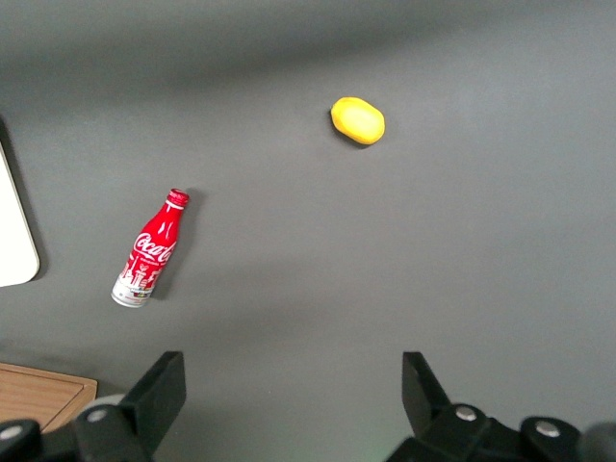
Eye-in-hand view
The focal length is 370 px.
Are the camera and the point at (15,407) less than 30 centimeters apart? Answer yes or no. No
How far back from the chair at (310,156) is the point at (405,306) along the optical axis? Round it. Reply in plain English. I can't answer that: there isn't a chair in the photo.
How far away from the viewer does the point at (311,160) sit? Round it. Reply in plain English. From the viewpoint of this photo, the point at (311,160) is 57 centimeters away.
Estimate the distance between the camera and the red cola bottle at (151,247). Round it. Reply in plain English. From the look of it, the red cola bottle at (151,247) is 54 centimeters from the camera.
